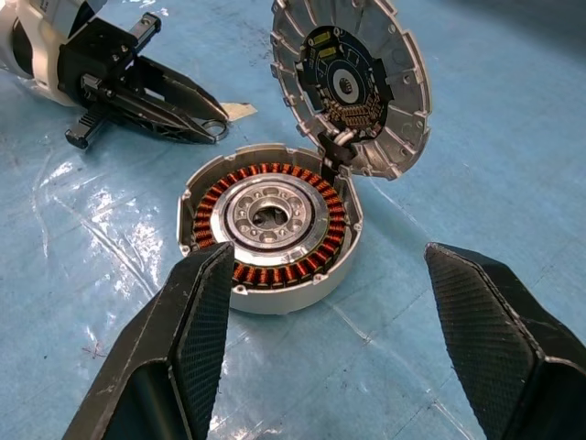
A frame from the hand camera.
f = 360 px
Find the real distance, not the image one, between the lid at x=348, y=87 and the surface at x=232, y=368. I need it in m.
Somewhere around 0.140 m.
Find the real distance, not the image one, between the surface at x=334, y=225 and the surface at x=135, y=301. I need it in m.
Somewhere around 0.110 m.
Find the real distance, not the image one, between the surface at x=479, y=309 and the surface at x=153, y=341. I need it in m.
Somewhere around 0.066 m.
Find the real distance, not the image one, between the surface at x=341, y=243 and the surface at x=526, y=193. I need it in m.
Somewhere around 0.141 m.
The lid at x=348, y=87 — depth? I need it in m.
Looks like 0.164 m.
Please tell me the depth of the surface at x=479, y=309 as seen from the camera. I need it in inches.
That's 3.0 in.
